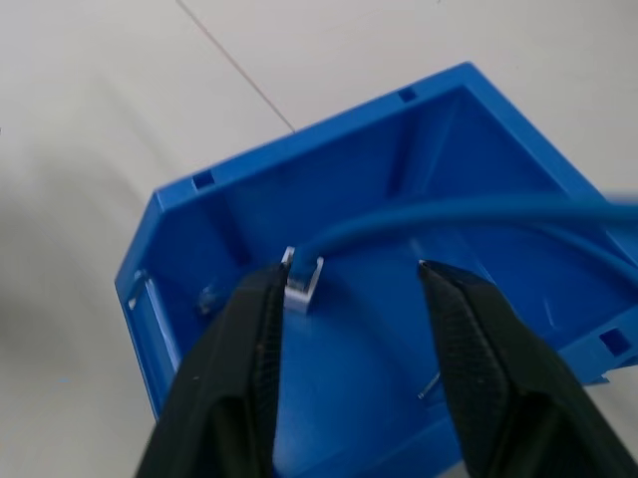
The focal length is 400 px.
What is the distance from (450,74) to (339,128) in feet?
0.185

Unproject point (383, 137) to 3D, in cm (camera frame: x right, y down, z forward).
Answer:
(3.0, -4.4, 16.9)

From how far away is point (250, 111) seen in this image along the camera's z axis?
0.912ft

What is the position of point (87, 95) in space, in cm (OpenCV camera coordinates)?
(-16.6, -10.6, 28.6)

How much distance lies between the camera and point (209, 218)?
0.515ft

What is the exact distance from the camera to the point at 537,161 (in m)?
0.147

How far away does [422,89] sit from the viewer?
0.164m

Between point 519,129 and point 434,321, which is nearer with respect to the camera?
point 434,321

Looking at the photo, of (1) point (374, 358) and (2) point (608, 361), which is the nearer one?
(2) point (608, 361)

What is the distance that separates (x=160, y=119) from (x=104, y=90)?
5.6 centimetres

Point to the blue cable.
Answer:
(449, 214)

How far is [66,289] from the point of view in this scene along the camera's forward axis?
0.221 m

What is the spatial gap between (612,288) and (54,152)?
0.318 meters

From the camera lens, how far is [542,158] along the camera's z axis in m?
0.147

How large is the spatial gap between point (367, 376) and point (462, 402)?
12.1 centimetres

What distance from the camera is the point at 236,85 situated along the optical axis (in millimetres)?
289

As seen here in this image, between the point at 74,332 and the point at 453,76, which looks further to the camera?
the point at 74,332

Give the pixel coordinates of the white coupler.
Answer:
[302,285]

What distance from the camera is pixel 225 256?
0.607 feet
